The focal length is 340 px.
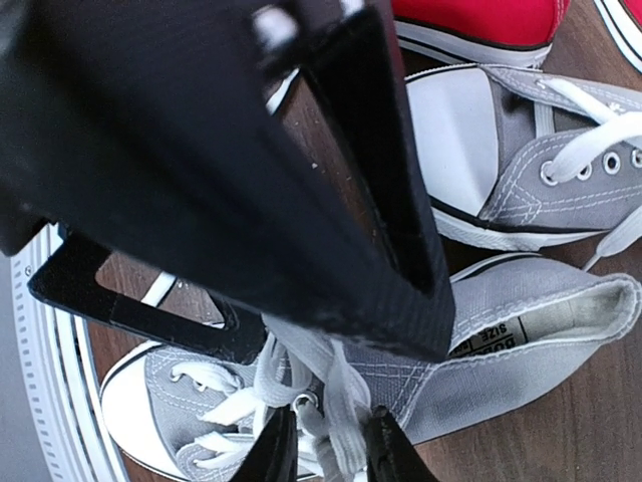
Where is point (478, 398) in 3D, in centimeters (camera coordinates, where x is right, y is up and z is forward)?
(5.8, -6.0, 11.0)

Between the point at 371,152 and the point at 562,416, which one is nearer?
the point at 371,152

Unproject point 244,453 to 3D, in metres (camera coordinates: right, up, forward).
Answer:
(-0.034, -0.090, 0.121)

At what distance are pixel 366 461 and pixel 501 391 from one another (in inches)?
2.42

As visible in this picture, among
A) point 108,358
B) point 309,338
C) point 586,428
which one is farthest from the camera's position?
point 108,358

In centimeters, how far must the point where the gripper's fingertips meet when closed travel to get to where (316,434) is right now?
1.0

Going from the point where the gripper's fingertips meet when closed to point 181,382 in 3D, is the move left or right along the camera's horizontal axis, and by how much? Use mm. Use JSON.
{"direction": "left", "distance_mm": 63}

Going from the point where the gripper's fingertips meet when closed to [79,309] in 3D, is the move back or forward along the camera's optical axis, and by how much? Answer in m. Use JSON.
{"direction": "back", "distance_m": 0.017}

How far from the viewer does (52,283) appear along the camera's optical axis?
7.1 cm

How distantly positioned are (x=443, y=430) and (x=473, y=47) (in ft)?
0.579

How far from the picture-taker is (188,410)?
120 millimetres

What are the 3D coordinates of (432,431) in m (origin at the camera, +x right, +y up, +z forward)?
(0.042, -0.075, 0.114)

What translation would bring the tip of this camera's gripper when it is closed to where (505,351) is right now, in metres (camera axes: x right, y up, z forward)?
(0.058, 0.017, 0.007)

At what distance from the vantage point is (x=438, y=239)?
6.4cm

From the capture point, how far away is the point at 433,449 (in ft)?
0.464

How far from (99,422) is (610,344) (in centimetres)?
33.7

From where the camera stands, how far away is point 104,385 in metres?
0.148

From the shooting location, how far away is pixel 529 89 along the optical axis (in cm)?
11.1

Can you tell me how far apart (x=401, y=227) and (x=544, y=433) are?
154 mm

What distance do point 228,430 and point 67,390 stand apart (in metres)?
0.201

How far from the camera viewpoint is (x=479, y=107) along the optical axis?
0.118 meters

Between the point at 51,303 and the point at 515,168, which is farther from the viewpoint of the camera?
the point at 515,168

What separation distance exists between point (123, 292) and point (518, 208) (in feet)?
0.763

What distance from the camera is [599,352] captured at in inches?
5.01

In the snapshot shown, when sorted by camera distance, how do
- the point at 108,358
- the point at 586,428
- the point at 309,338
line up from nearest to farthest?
the point at 309,338, the point at 586,428, the point at 108,358

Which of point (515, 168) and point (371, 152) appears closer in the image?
point (371, 152)

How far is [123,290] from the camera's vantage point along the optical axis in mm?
202
